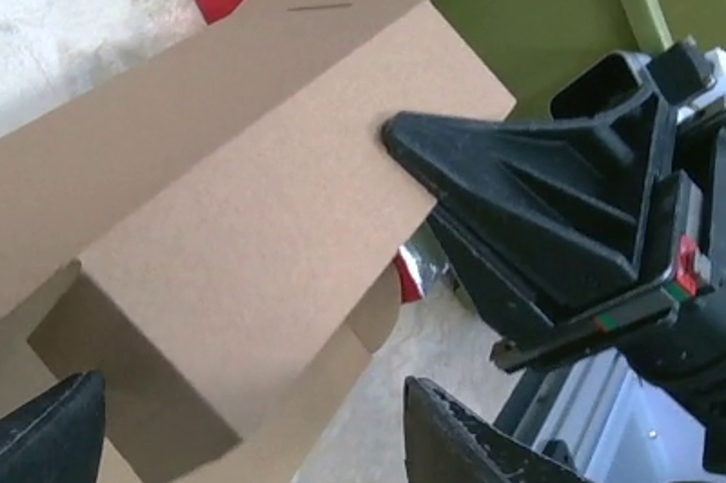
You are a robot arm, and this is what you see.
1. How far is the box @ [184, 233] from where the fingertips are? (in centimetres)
4 centimetres
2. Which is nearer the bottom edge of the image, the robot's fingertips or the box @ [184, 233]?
the robot's fingertips
